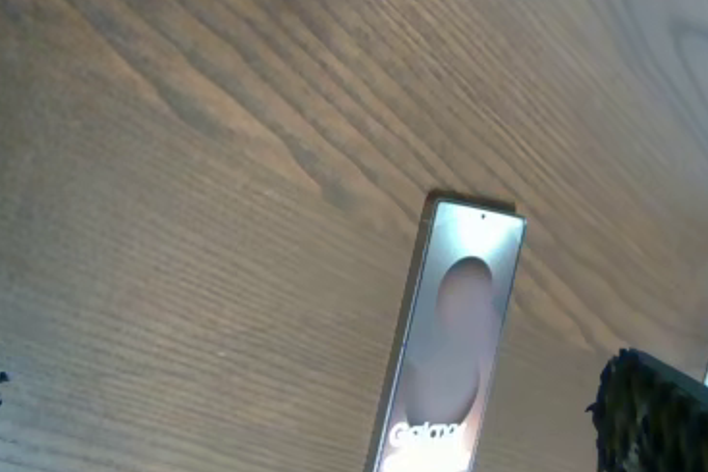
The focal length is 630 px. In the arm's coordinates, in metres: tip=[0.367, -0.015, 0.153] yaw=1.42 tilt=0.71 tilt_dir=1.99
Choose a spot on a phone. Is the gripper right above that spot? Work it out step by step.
Phone: pixel (452, 341)
Going straight down, the gripper lands at: (35, 218)
Error right in the image ≈ 0.221 m
Error up in the image ≈ -0.094 m
Image right, in the arm's axes = (cos(yaw), sin(yaw)) = (cos(1.42), sin(1.42)) = (0.150, 0.989)
Image up, in the arm's axes = (-sin(yaw), cos(yaw)) = (-0.989, 0.150)
Move = error right × image right + error up × image up = 0.221 × (0.150, 0.989) + (-0.094) × (-0.989, 0.150) = (0.126, 0.204) m
New position = tip + move = (0.367, -0.015) + (0.126, 0.204) = (0.493, 0.189) m
Distance to move = √(0.126² + 0.204²) = 0.240 m
Lined up (within 0.02 m)? 0.240 ≥ 0.02, so no
